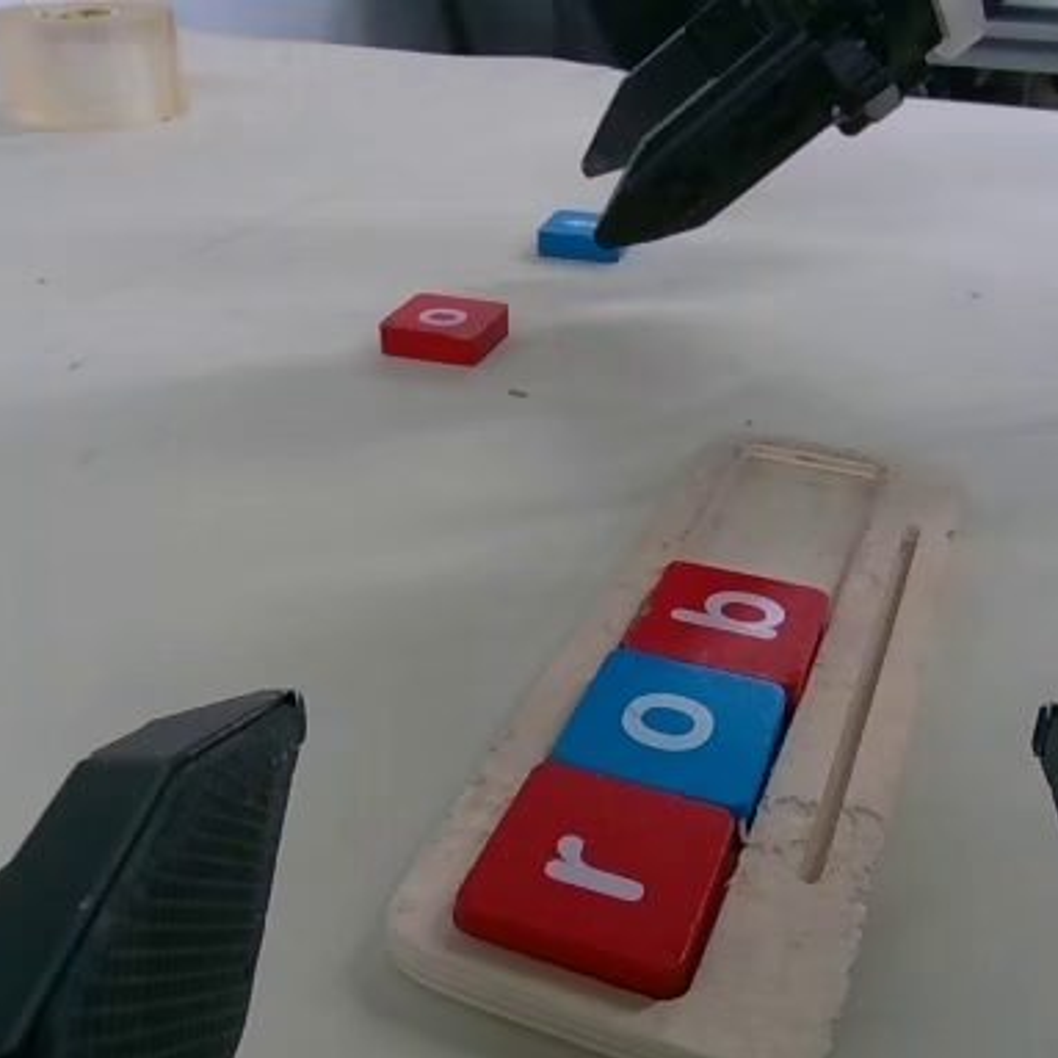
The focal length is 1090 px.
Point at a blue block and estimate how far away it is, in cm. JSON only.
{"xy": [667, 725], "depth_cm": 16.0}
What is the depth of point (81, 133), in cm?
52.0
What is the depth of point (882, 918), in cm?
14.5
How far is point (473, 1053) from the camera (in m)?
0.129
